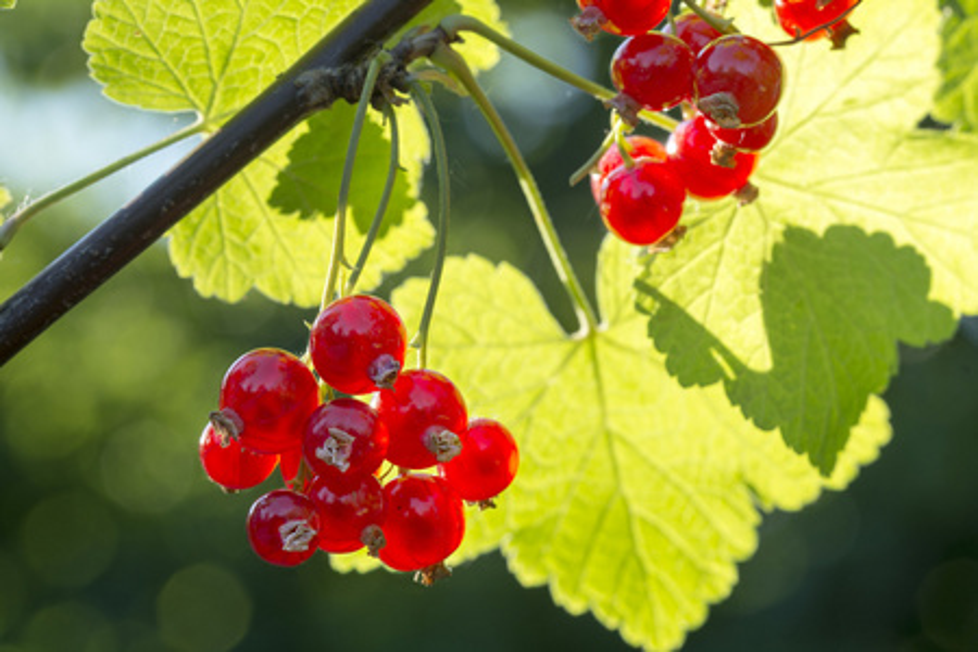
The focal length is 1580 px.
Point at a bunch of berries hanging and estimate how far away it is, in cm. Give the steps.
Location: (355, 446)
Endpoints: (220, 396), (492, 498)
Apparent size = √((492 - 220)² + (498 - 396)²) = 290 px
Actual size ≈ 2.7 cm
Depth = focal length × actual size / apparent size = 1580 × 2.7 / 290 = 14.7 cm
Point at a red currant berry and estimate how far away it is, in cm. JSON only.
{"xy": [266, 400], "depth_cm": 14.6}
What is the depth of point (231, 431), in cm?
14.5
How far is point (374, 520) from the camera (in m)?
0.150
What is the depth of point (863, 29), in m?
0.198
